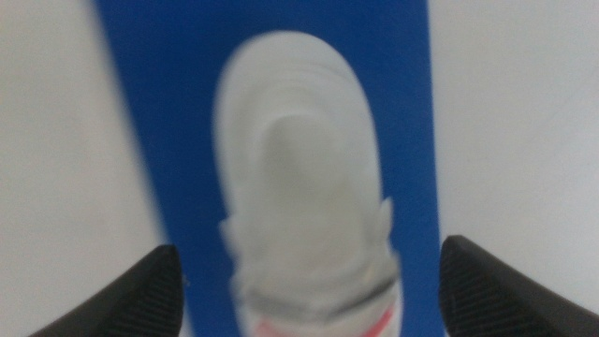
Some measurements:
**Estimate how far from the lens the shoe at <299, 187> is.**
15.3 centimeters

**Estimate how far from the lens the surface at <240, 176> is.**
15.4 centimeters

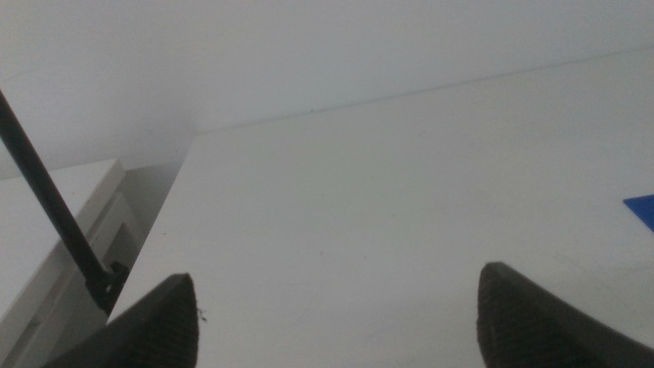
**Estimate how far from the lens the white ledge at <25, 225> is.**
50.1 centimeters

**Estimate how far from the lens the surface at <631, 209> is.**
34.4 centimeters

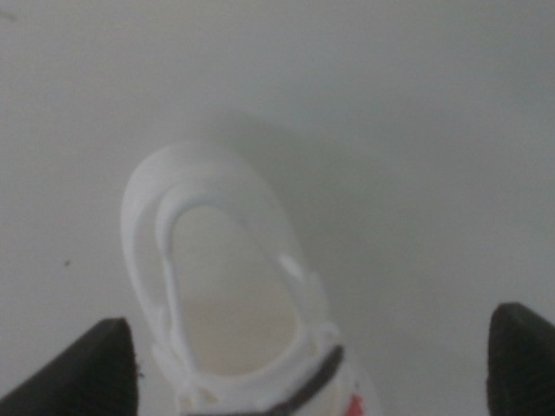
**Estimate how far from the lens the shoe at <234, 309> is.**
19.4 centimeters

**Estimate how far from the lens the surface at <334, 359> is.**
16.6 centimeters

